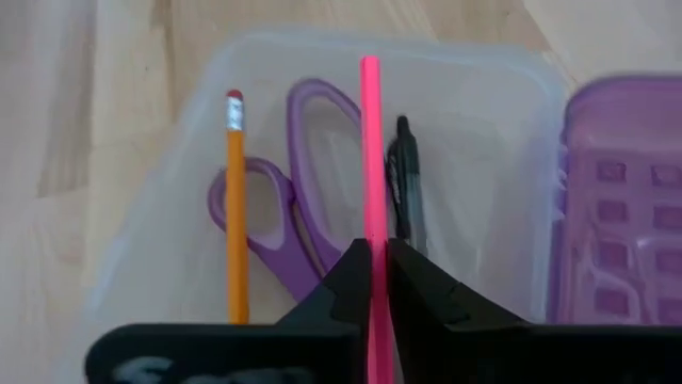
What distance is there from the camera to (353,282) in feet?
0.246

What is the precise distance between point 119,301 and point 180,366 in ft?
0.457

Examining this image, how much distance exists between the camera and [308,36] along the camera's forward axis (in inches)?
7.38

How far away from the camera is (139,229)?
0.518ft

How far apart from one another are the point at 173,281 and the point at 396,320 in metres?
0.106

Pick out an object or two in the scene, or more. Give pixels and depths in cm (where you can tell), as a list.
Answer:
- orange pencil [236,214]
- purple lid [618,203]: 12.2 cm
- pink pencil [370,150]
- clear box [161,225]

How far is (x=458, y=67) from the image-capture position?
0.168 meters

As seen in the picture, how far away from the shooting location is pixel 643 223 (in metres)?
0.118

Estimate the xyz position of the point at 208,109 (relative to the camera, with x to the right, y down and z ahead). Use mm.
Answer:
(-70, -44, 178)

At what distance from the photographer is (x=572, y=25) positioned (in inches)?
6.65

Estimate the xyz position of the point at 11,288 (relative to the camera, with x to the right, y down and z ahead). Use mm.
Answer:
(-151, 43, 155)

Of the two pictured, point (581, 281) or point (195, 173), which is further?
point (195, 173)

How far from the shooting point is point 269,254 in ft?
0.429

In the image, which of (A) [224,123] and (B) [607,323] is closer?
(B) [607,323]

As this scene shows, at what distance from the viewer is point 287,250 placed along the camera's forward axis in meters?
0.130

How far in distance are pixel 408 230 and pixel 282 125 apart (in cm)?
8.2

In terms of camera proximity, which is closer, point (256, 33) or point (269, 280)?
point (269, 280)

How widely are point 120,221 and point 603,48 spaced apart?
243mm
